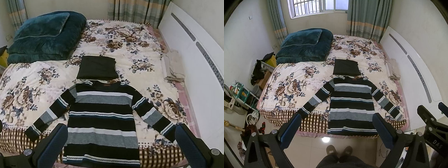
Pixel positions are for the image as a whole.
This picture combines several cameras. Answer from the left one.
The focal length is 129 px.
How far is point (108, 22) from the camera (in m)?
1.586
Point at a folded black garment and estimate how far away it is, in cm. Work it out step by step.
Location: (98, 69)
Endpoints: (79, 66), (115, 68)
Size in pixels = √((115 - 79)² + (68 - 66)²) = 36 px
True size ≈ 30.1 cm
Distance from the camera = focal length · true size / size in pixels = 129 · 30.1 / 36 = 107.9 cm
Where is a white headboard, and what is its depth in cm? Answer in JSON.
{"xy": [210, 79], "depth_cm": 77.9}
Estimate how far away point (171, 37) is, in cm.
138.1
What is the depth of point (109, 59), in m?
1.102
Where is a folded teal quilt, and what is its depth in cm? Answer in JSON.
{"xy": [45, 37], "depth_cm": 105.6}
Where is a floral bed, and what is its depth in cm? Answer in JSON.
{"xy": [18, 92], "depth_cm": 82.6}
